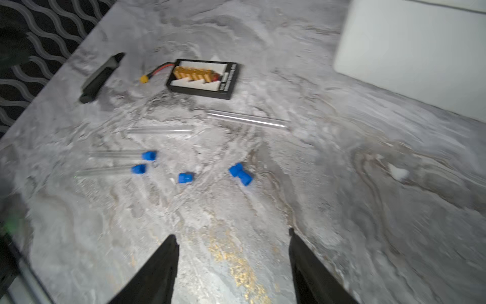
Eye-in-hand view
<question>If you push the bright blue plastic stopper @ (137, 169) toward the centre of the photo, on which side of it are you, left or right?
A: right
B: left</question>
<answer>B</answer>
<question>To centre the bright blue plastic stopper by extending the frame, which side should I extend, left or right?
A: left
B: right</question>
<answer>A</answer>
